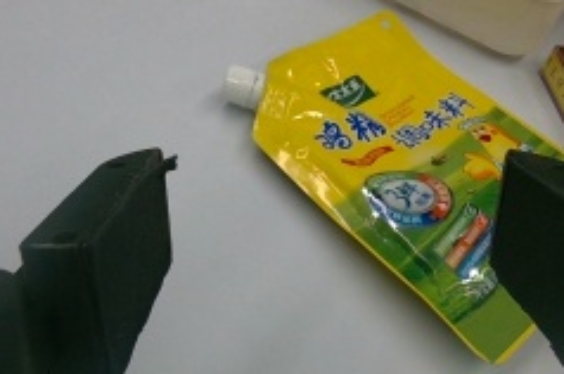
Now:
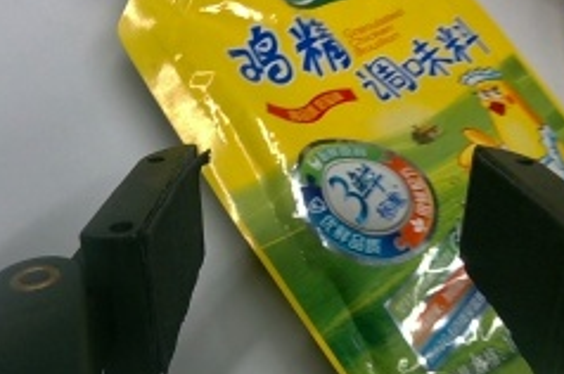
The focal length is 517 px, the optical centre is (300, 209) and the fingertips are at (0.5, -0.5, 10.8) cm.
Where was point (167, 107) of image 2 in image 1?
[287, 170]
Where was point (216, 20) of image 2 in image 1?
[303, 121]
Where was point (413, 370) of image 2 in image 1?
[454, 281]
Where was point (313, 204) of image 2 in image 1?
[378, 205]
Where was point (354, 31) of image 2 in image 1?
[385, 113]
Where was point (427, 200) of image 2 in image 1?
[445, 192]
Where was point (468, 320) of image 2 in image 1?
[483, 253]
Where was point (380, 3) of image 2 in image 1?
[398, 94]
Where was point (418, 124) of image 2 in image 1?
[434, 155]
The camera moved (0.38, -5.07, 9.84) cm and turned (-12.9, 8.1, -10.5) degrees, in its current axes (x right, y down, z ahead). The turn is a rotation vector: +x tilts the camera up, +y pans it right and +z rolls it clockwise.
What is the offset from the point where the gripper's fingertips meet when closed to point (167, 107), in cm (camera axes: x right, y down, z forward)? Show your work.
Match in image 1: (287, 170)
Lens distortion: small
Without the rotation = (287, 170) rotated by (12.9, -8.1, 10.5) degrees = (230, 39)
Parallax in y = 39 − 107 = -68 px
Pixels from centre = 39 − 209 = -170 px
Depth = (focal length × move down − pixels from centre × move ahead) ÷ parallax = (517 × (-5.07) − (-170) × 9.84) ÷ (-68) = (-2621.19 − (-1672.8)) ÷ (-68) = -948.39 ÷ (-68) = 13.9 cm
Right of the camera = (x − centre x) × depth ÷ focal length = (167 − 300) × 13.9 ÷ 517 = -3.6 cm
Down from the camera = (y − centre y) × depth ÷ focal length = (107 − 209) × 13.9 ÷ 517 = -2.7 cm
Offset = (right, down, depth) − fingertips = (-3.6, -2.7, 13.9) − (0.5, -0.5, 10.8) = (-4.1, -2.2, 3.1) cm
Between the fingers? no
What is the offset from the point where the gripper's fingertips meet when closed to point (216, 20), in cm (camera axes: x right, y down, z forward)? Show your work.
Match in image 1: (303, 121)
Lens distortion: small
Without the rotation = (303, 121) rotated by (12.9, -8.1, 10.5) degrees = (256, -11)
Parallax in x = 256 − 216 = 40 px
Pixels from centre = 256 − 300 = -44 px
Depth = (focal length × move right − pixels from centre × move ahead) ÷ parallax = (517 × 0.38 − (-44) × 9.84) ÷ 40 = (196.46 − (-432.96)) ÷ 40 = 629.42 ÷ 40 = 15.7 cm
Right of the camera = (x − centre x) × depth ÷ focal length = (216 − 300) × 15.7 ÷ 517 = -2.6 cm
Down from the camera = (y − centre y) × depth ÷ focal length = (20 − 209) × 15.7 ÷ 517 = -5.7 cm
Offset = (right, down, depth) − fingertips = (-2.6, -5.7, 15.7) − (0.5, -0.5, 10.8) = (-3.1, -5.2, 4.9) cm
Between the fingers? no
